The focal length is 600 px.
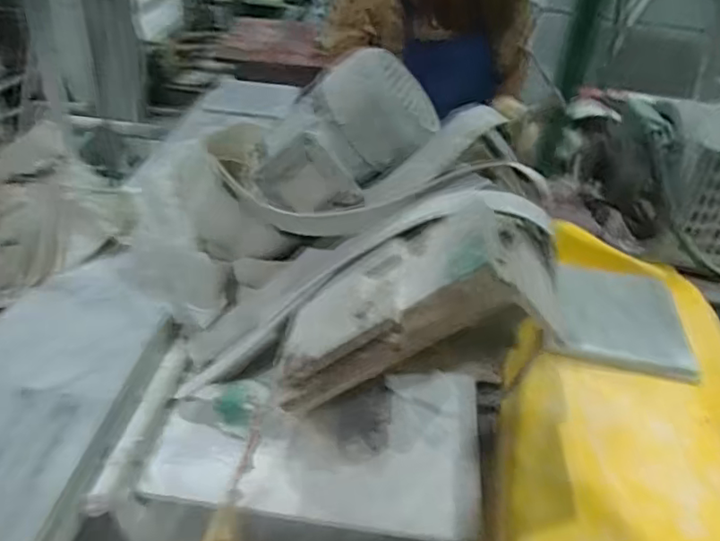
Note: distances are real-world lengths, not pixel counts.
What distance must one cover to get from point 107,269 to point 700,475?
0.82m

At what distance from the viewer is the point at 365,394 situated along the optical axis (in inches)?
30.54

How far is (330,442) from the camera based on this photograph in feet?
2.26

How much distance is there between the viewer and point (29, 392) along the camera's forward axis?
696mm

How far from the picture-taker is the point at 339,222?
72.9 centimetres

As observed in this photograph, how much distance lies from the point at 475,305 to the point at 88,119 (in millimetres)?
1382

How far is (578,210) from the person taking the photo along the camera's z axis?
1204 mm

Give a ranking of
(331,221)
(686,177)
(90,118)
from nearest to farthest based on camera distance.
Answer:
(331,221), (686,177), (90,118)

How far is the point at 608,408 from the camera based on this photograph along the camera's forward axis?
2.470 ft

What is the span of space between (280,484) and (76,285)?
41.4 centimetres

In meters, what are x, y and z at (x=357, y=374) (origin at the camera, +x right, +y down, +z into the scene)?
(-0.002, 0.111, 0.637)

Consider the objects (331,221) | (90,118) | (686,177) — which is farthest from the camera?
(90,118)

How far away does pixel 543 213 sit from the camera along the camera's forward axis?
2.257 feet

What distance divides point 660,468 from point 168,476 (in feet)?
1.87

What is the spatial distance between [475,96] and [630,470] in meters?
0.93

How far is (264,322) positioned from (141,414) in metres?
0.18

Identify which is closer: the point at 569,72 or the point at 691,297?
the point at 691,297

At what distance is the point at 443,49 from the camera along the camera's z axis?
51.64 inches

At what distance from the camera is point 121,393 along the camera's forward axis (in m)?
0.72

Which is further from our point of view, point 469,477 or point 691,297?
point 691,297

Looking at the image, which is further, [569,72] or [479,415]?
[569,72]

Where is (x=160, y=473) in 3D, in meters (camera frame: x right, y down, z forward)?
(-0.236, 0.240, 0.707)

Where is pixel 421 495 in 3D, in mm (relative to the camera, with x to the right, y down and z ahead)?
(73, 267, 708)
